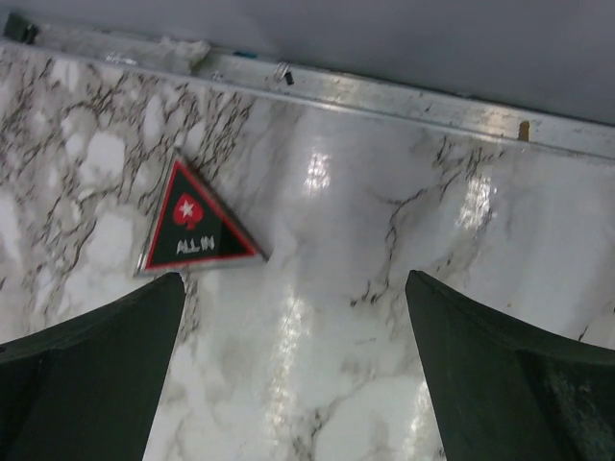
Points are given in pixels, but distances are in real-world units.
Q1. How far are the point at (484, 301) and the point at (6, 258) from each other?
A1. Roughly 25.4 centimeters.

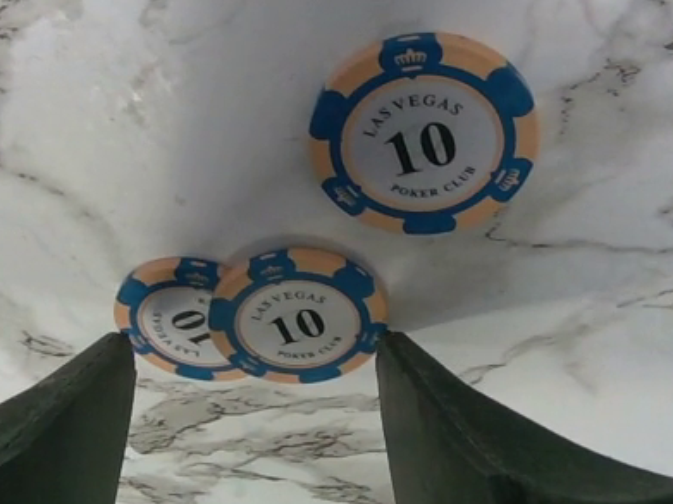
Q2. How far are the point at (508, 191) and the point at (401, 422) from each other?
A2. Roughly 4.7 centimeters.

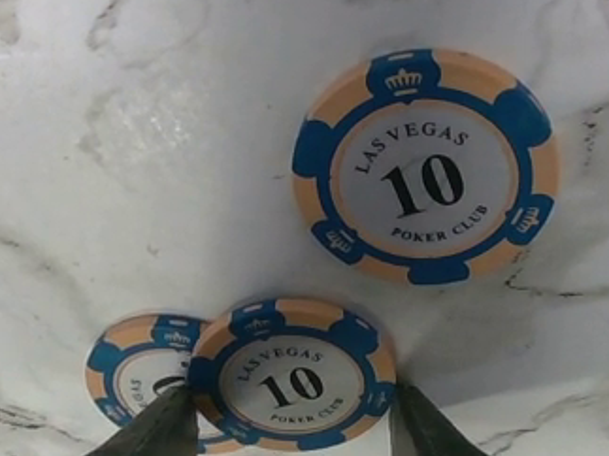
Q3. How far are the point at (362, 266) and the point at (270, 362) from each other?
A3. Roughly 2.8 centimeters.

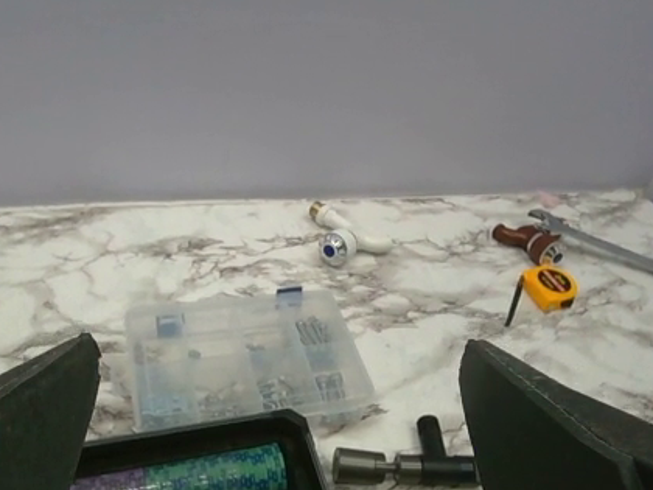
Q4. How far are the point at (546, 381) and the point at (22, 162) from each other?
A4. Roughly 67.7 centimeters.

